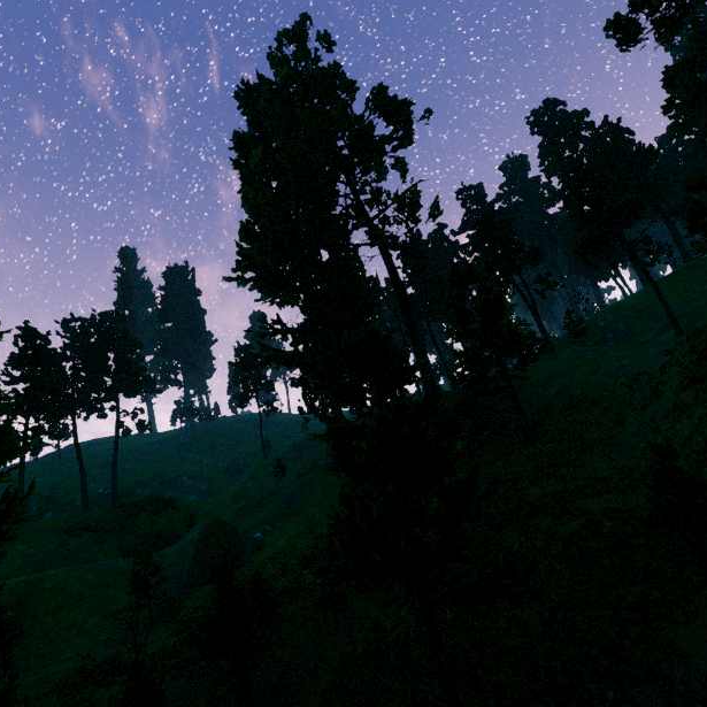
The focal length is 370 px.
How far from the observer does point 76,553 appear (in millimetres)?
46685

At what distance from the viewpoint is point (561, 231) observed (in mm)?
76910

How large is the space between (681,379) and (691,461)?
7.38 meters

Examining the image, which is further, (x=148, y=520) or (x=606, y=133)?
(x=606, y=133)

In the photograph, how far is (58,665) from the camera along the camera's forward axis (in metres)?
28.4

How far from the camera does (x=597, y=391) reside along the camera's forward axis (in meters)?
32.6

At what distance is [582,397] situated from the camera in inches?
1281

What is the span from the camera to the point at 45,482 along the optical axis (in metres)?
74.3

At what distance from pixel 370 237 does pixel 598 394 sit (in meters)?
32.9

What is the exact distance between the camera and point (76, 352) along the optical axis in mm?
67835

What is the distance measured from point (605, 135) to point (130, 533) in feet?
334

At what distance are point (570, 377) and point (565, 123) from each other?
2195 inches

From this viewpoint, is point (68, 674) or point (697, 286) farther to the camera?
point (697, 286)

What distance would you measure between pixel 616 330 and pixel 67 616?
72.0 meters

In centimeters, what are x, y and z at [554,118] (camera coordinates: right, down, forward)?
(3840, -4482, 6954)

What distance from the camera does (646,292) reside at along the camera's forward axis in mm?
58245

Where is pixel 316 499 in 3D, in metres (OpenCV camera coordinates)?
(-4.57, 18.01, 45.65)

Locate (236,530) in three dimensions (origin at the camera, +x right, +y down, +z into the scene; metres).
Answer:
(-12.11, 18.24, 38.21)

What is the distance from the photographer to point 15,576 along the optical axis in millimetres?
41347

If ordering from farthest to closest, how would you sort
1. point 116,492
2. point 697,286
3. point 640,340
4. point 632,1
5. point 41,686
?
point 116,492 → point 697,286 → point 640,340 → point 632,1 → point 41,686

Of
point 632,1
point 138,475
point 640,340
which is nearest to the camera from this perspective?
point 632,1

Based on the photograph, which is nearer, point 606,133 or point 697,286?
point 697,286

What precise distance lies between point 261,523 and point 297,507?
209 inches
